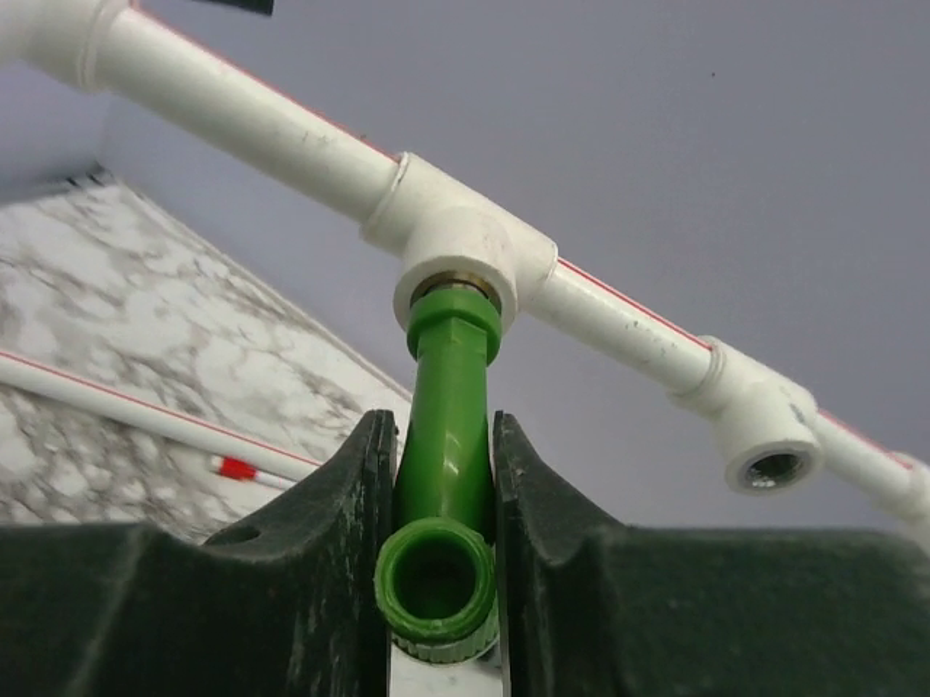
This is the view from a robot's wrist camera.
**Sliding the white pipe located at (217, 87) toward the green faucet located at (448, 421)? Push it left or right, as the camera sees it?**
Right.

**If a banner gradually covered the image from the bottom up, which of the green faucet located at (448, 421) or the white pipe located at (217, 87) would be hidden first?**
The green faucet.

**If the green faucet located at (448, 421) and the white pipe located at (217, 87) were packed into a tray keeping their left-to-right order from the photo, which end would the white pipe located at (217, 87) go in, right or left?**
Left.

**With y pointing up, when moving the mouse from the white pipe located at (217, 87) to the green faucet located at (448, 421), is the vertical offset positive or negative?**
Negative.

